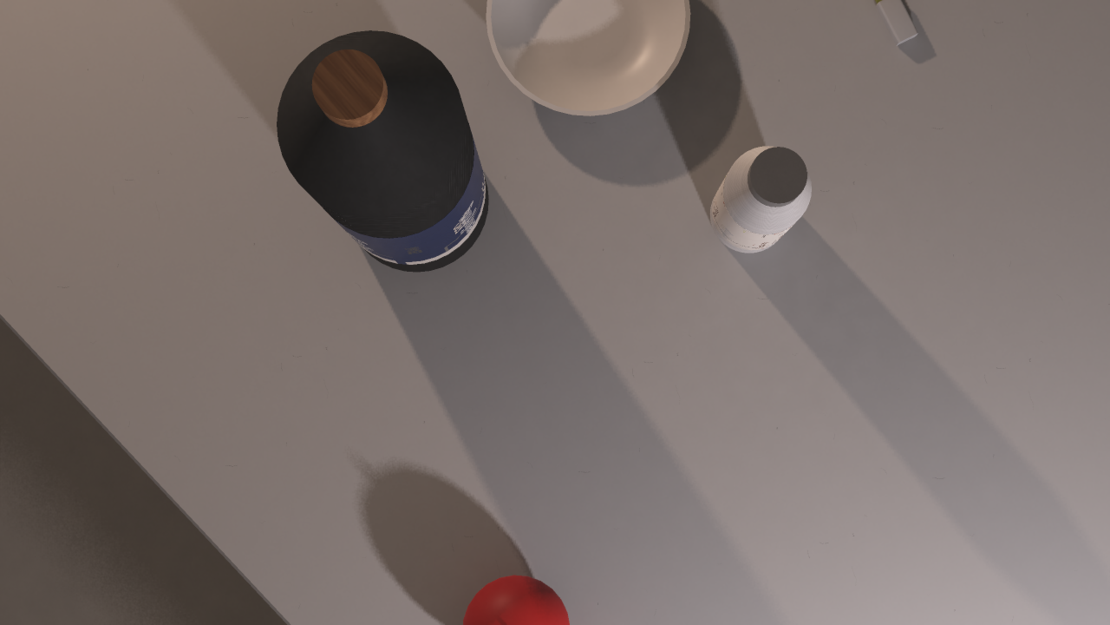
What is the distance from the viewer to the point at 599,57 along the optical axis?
98.7 cm

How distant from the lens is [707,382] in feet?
3.19

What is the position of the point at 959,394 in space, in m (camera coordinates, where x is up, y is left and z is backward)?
(-0.049, -0.244, -0.971)

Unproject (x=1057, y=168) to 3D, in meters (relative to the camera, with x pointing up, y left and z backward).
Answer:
(0.088, -0.307, -0.983)

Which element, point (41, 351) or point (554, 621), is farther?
point (41, 351)

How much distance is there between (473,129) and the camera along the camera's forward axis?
3.240 ft

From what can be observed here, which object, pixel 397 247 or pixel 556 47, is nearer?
pixel 397 247

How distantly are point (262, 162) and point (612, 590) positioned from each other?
0.34m

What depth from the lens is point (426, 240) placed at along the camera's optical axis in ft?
2.82

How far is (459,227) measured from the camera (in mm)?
888

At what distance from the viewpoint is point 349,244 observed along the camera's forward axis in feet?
3.22

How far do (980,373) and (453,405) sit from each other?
1.048 feet

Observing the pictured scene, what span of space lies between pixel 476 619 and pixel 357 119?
35.1 centimetres

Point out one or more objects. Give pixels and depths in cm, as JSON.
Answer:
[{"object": "bottle", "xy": [760, 199], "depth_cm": 84.6}]

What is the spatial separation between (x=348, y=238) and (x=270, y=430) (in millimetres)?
125

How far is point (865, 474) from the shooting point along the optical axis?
967 millimetres

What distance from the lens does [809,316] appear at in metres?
0.98
